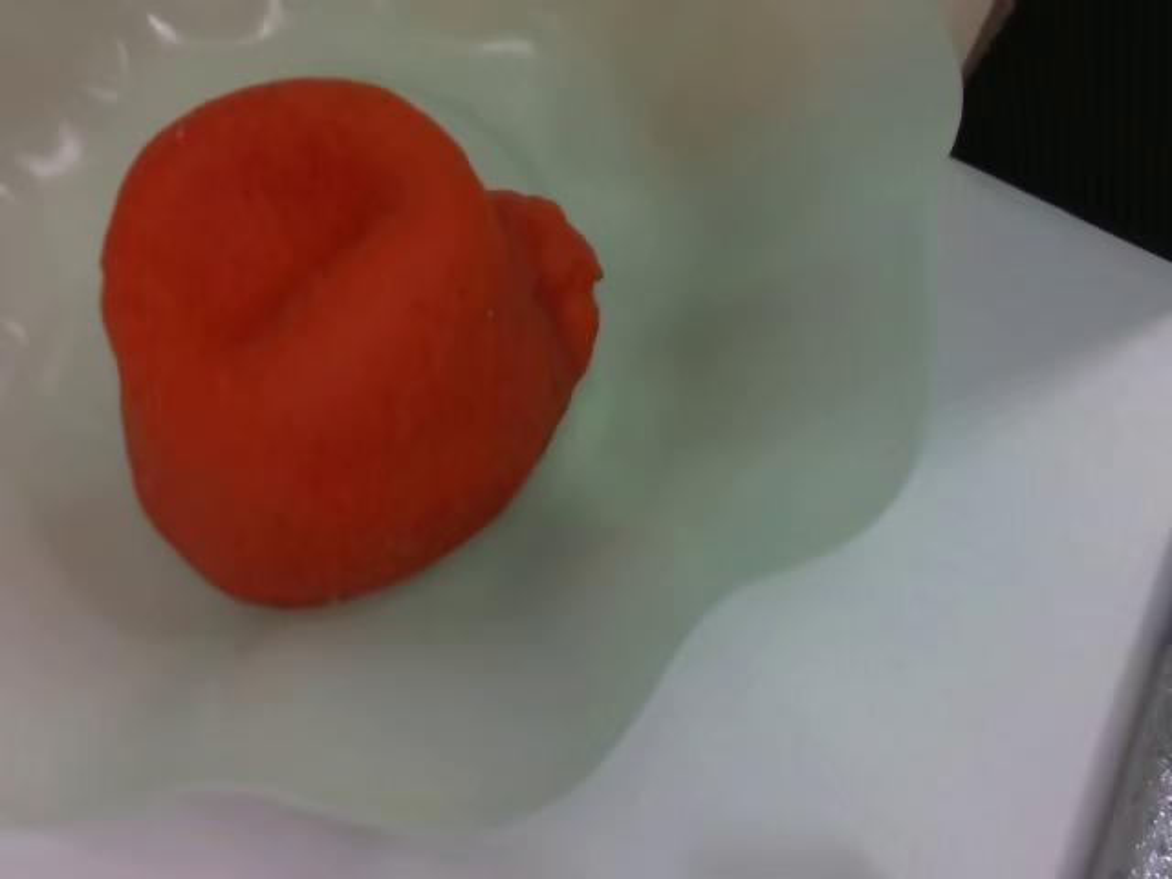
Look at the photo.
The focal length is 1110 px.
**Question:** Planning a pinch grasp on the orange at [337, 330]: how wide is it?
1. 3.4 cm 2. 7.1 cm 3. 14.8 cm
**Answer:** 2.

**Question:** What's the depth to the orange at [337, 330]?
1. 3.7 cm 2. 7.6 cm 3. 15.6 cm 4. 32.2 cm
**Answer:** 3.

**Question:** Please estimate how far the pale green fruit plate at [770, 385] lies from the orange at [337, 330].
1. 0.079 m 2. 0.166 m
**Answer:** 1.

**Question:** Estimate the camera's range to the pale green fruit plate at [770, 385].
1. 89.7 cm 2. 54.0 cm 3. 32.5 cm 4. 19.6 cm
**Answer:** 4.

